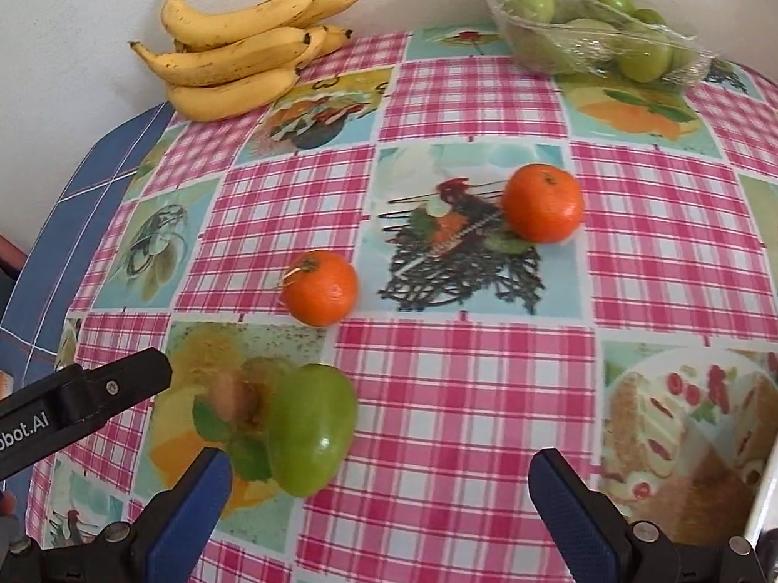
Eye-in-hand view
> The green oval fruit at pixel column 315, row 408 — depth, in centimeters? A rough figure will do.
about 15 centimeters
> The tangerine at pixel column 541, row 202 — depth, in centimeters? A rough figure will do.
about 15 centimeters
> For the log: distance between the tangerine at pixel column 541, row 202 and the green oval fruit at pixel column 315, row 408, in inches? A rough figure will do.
about 5 inches
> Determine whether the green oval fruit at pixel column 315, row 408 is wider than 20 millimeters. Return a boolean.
true
